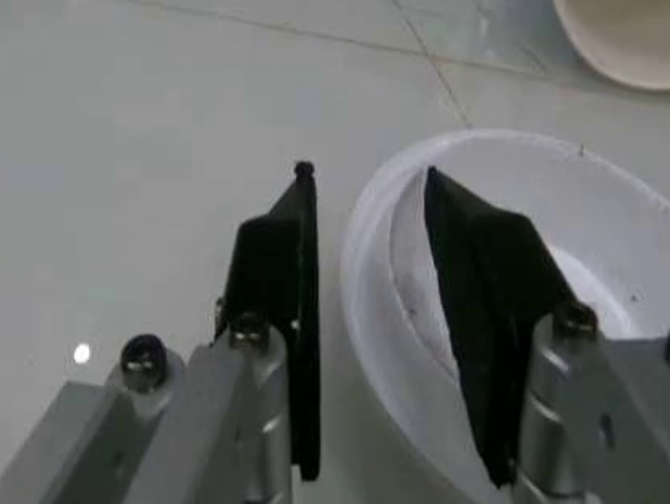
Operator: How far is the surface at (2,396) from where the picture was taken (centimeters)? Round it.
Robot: The depth is 13 centimeters.
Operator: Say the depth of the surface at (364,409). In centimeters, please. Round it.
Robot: Looks like 13 centimeters.
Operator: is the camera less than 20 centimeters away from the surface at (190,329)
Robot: Yes
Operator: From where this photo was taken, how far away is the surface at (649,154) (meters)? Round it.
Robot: Approximately 0.18 meters.
